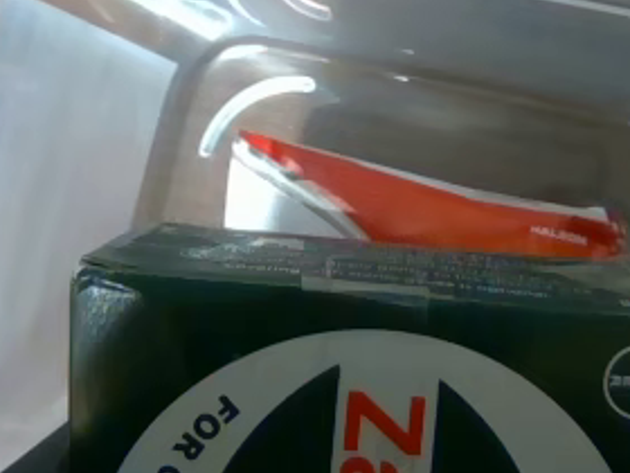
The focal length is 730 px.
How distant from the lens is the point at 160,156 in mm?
172

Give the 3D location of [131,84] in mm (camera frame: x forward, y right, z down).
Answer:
(153, -38, -32)

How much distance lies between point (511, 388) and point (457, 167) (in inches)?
3.62

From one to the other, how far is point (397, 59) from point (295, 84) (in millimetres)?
24

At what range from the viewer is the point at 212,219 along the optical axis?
0.170 metres

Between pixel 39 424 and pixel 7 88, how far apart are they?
0.224ft

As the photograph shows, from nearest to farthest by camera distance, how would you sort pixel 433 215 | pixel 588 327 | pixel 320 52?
pixel 588 327, pixel 433 215, pixel 320 52

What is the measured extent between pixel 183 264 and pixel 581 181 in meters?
0.102

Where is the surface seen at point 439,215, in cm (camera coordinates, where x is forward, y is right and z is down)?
(12.1, 2.1, -0.4)

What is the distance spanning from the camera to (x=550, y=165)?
15.0cm

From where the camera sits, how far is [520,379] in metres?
0.069

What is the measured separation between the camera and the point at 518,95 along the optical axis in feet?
0.499

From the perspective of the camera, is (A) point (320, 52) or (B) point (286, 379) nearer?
(B) point (286, 379)

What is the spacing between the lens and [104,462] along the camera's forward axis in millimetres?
75

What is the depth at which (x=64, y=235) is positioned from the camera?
145mm

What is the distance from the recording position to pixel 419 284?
0.072 m

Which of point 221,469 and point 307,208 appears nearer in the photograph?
point 221,469

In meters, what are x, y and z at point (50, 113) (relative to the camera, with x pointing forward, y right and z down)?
(0.132, -0.047, -0.022)

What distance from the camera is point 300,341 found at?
71 millimetres

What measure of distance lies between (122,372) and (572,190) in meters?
0.108

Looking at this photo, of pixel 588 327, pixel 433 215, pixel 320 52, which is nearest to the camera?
pixel 588 327
